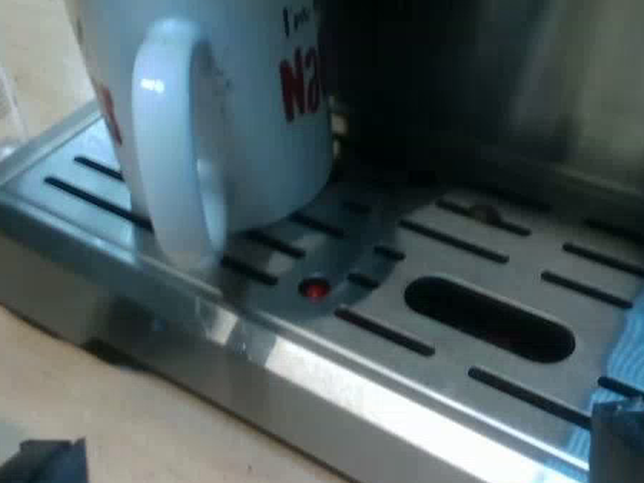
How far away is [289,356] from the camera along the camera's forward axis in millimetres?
275

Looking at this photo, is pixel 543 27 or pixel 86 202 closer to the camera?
pixel 543 27

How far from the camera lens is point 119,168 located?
352 millimetres

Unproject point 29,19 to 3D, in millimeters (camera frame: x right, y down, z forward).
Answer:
(-189, -143, 581)

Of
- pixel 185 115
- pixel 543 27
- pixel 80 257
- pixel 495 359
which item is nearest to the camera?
pixel 185 115

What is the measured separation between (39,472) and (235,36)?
188mm

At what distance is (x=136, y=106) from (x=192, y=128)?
16 mm

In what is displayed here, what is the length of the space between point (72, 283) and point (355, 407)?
12.4 cm

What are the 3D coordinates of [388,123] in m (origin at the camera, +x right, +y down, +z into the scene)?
(0.027, -0.048, 0.358)

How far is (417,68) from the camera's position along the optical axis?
33.5 centimetres

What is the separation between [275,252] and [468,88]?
0.10m

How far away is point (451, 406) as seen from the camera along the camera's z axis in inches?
9.91

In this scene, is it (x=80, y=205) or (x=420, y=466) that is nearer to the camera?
(x=420, y=466)

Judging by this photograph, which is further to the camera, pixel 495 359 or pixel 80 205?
pixel 80 205

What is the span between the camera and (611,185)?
12.38 inches

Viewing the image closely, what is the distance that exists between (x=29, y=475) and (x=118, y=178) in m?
0.26

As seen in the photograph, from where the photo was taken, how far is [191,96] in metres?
0.24

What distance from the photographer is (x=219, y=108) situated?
0.28 meters

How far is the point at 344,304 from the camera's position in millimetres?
287

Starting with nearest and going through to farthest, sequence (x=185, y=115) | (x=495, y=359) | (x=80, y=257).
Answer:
1. (x=185, y=115)
2. (x=495, y=359)
3. (x=80, y=257)

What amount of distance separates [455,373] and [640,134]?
105mm

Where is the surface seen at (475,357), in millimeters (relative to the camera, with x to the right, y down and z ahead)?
(47, 35, 265)

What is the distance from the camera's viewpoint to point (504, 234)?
307mm
